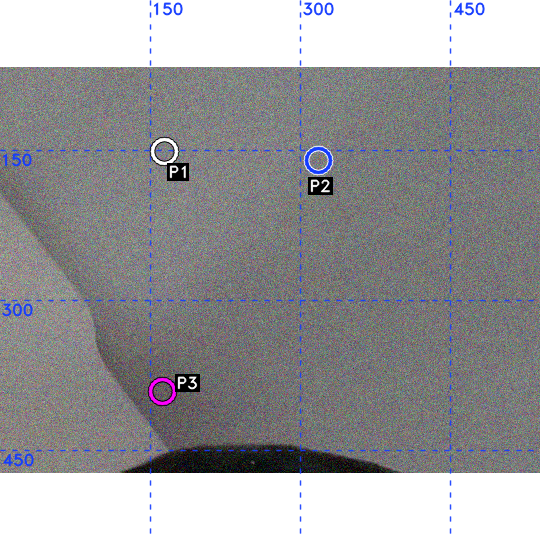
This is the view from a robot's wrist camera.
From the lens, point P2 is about fifty-two centimetres away.
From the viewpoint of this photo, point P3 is fifty-six centimetres away.
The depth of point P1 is fifty-seven centimetres.
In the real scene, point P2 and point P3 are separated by seventeen centimetres, point to point.
